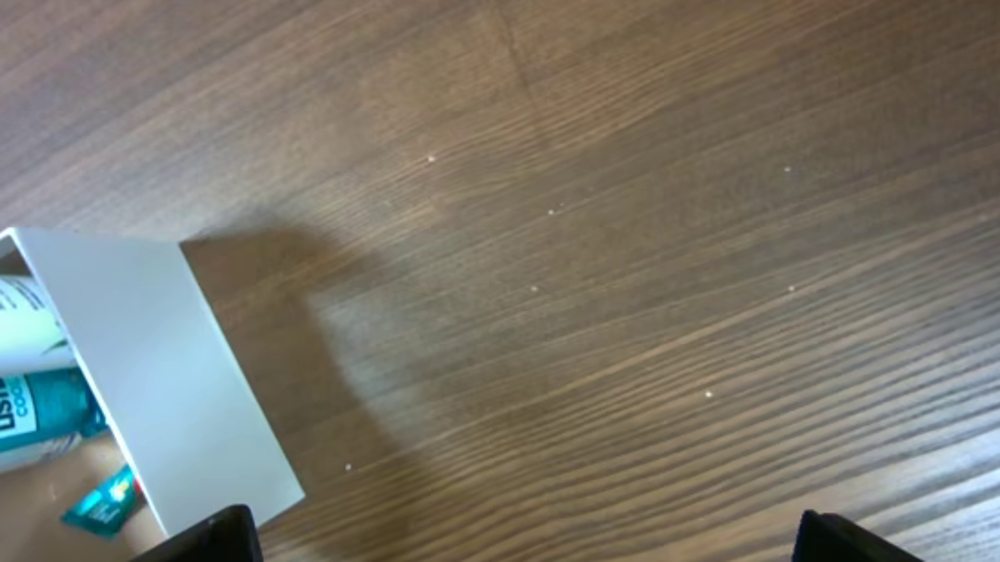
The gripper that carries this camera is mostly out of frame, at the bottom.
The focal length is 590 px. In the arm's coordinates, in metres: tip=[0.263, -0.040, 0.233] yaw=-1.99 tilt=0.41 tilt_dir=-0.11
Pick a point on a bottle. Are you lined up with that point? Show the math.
Bottle: pixel (15, 339)
Going straight down, the gripper lands at: (600, 364)
Gap right in the image: about -0.267 m
Gap up in the image: about 0.018 m
Image right, in the arm's axes = (cos(yaw), sin(yaw)) = (cos(-1.99), sin(-1.99)) = (-0.407, -0.913)
Image up, in the arm's axes = (-sin(yaw), cos(yaw)) = (0.913, -0.407)
Move = gap right * image right + gap up * image up = -0.267 * (-0.407, -0.913) + 0.018 * (0.913, -0.407) = (0.125, 0.236) m
Target = tip + move = (0.263, -0.040) + (0.125, 0.236) = (0.388, 0.196) m
Length of the move = sqrt(0.125^2 + 0.236^2) = 0.267 m
Lined up (within 0.02 m)? 0.267 >= 0.02, so no
